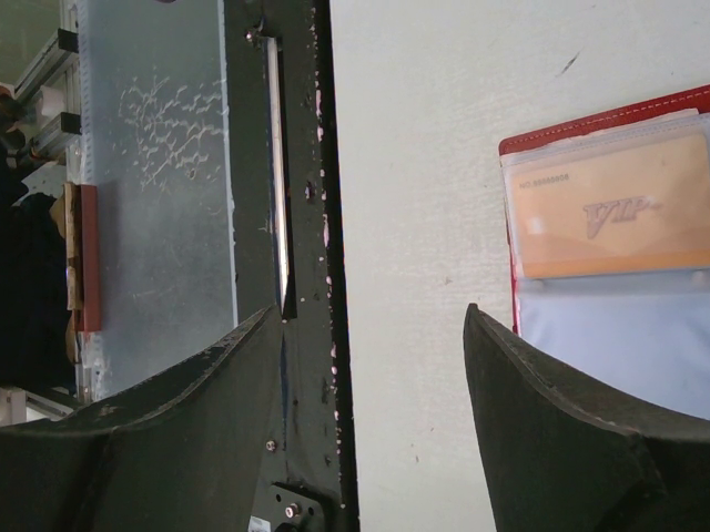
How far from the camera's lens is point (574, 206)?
0.225 m

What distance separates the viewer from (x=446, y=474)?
0.959ft

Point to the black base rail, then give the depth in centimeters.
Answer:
(306,166), 37.4 centimeters

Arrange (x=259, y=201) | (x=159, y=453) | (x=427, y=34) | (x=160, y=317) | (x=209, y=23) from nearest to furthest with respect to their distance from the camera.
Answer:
(x=159, y=453) < (x=427, y=34) < (x=259, y=201) < (x=209, y=23) < (x=160, y=317)

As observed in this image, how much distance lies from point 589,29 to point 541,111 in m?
0.043

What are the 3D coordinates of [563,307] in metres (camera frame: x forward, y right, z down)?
(0.234, 0.104, 0.021)

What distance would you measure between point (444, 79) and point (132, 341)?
0.498 meters

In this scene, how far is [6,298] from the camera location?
890mm

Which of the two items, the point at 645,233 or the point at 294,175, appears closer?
the point at 645,233

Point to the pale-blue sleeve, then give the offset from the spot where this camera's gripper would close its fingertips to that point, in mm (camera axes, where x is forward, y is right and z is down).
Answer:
[628,338], offset (65, 121, 17)

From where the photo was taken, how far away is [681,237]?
0.640 feet

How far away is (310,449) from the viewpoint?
0.376 metres

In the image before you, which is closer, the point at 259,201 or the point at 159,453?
the point at 159,453

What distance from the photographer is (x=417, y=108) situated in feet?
0.993

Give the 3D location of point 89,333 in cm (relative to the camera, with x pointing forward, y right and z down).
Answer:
(65.8, -35.8, 9.1)

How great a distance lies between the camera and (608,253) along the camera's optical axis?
0.710ft

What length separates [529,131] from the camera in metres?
0.252

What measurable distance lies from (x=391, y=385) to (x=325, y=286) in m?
0.089

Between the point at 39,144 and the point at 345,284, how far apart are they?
0.699m

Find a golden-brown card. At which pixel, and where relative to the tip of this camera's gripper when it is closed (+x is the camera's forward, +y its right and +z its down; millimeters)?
(616,204), offset (62, 114, -45)
